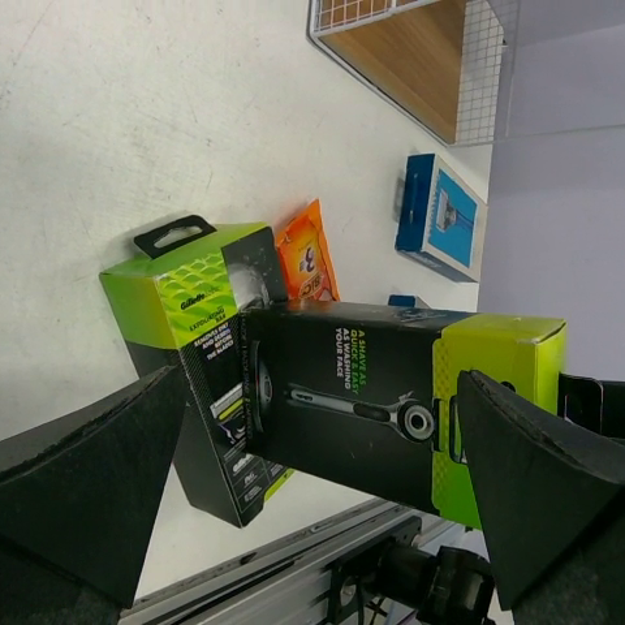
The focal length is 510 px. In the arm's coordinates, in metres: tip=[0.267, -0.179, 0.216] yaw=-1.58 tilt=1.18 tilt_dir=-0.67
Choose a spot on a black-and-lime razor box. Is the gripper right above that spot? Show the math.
Black-and-lime razor box: pixel (352, 383)
Going straight down, the gripper lands at: (9, 334)
Error right in the picture ≈ 0.106 m
Error up in the picture ≈ -0.025 m
Picture right, in the arm's axes = (cos(yaw), sin(yaw)) = (cos(-1.58), sin(-1.58)) = (-0.009, -1.000)
Picture up, in the arm's axes = (-sin(yaw), cos(yaw)) = (1.000, -0.009)
Move = error right * picture right + error up * picture up = 0.106 * (-0.009, -1.000) + (-0.025) * (1.000, -0.009) = (-0.026, -0.106) m
Goal = tip + move = (0.267, -0.179) + (-0.026, -0.106) = (0.241, -0.285) m
Length of the move = sqrt((-0.026)^2 + (-0.106)^2) = 0.109 m
Lined up (within 0.02 m)? 0.109 >= 0.02, so no
